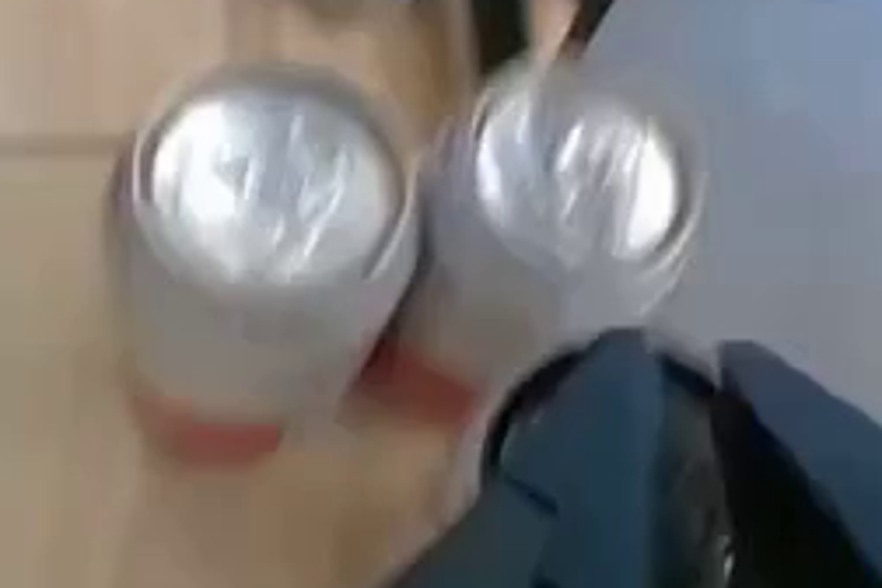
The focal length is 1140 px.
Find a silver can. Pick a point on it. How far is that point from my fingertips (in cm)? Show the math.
Where the fingertips would meet: pixel (720, 379), depth ≈ 10.9 cm
Silver can: pixel (260, 190), depth ≈ 22.5 cm
Ahead = object depth - fingertip depth = 22.5 - 10.9 = 11.6 cm
Right of the fingertips ≈ -8.0 cm
Down from the fingertips ≈ -1.8 cm
Distance = √(ahead² + right² + down²) = √(11.6² + (-8.0)² + (-1.8)²) = 14.2 cm
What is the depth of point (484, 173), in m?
0.242
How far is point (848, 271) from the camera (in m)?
1.506
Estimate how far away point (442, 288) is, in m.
0.260
